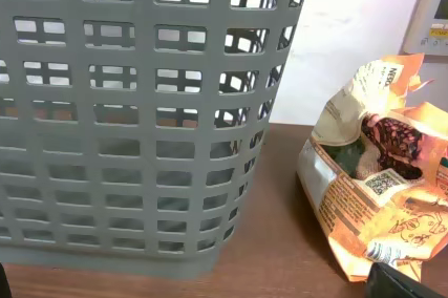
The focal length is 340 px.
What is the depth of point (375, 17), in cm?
53.3
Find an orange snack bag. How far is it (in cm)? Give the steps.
Pixel: (386, 171)
Edges: (328, 239), (446, 113)
Size in the image = √((446 − 328)² + (239 − 113)²) = 173 px
Physical size ≈ 14.7 cm
Distance from the camera = focal length × physical size ÷ size in the image = 340 × 14.7 ÷ 173 = 28.9 cm
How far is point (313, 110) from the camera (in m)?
0.620
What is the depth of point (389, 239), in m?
0.296
